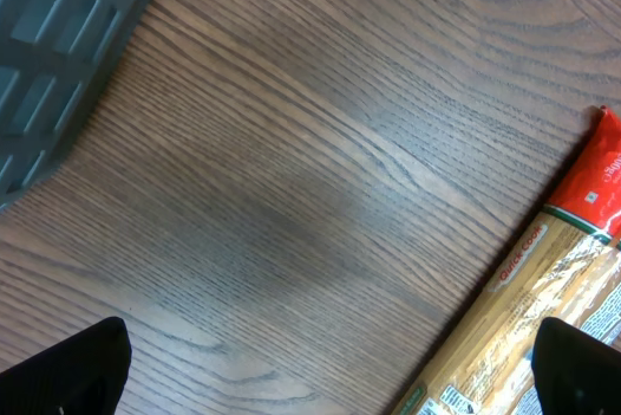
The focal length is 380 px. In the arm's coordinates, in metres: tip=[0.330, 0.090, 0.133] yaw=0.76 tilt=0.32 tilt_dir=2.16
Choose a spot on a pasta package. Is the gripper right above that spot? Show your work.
Pasta package: pixel (609, 235)
Where the gripper would land: (312, 227)
Offset right in the image ≈ 0.170 m
Offset up in the image ≈ -0.001 m
Image right, in the arm's axes = (cos(yaw), sin(yaw)) = (cos(0.76), sin(0.76)) = (0.725, 0.689)
Image up, in the arm's axes = (-sin(yaw), cos(yaw)) = (-0.689, 0.725)
Move = offset right × image right + offset up × image up = 0.170 × (0.725, 0.689) + (-0.001) × (-0.689, 0.725) = (0.124, 0.116) m
Goal = tip + move = (0.330, 0.090) + (0.124, 0.116) = (0.454, 0.206) m
Length of the move = √(0.124² + 0.116²) = 0.170 m
Lined up (within 0.02 m)? 0.170 ≥ 0.02, so no
